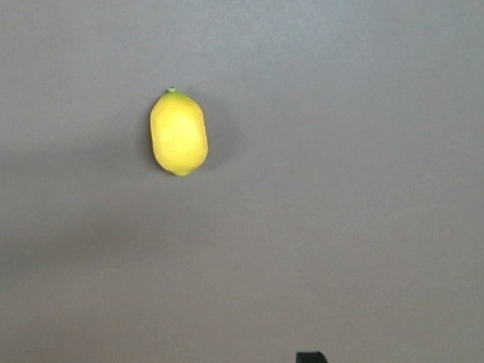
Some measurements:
Physically, the yellow lemon is about 9.2 cm in length.
Side to side, the width of the yellow lemon is about 5.4 cm.
The depth of the yellow lemon is 54.5 cm.
